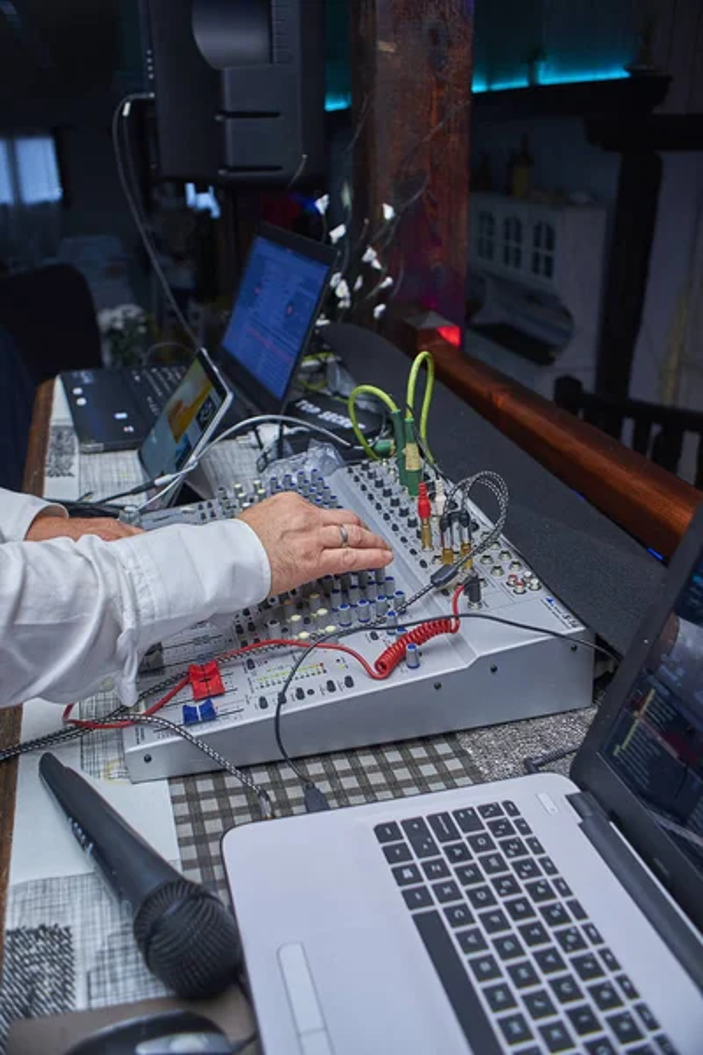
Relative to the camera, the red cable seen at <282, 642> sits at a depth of 115.0 centimeters.
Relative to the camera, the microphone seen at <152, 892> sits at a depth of 90.7 centimeters.
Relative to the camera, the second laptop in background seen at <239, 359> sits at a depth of 183.5 centimeters.
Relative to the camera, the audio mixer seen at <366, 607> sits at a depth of 117.1 centimeters.
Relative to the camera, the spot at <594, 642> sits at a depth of 113.6 centimeters.
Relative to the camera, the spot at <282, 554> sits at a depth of 114.5 centimeters.
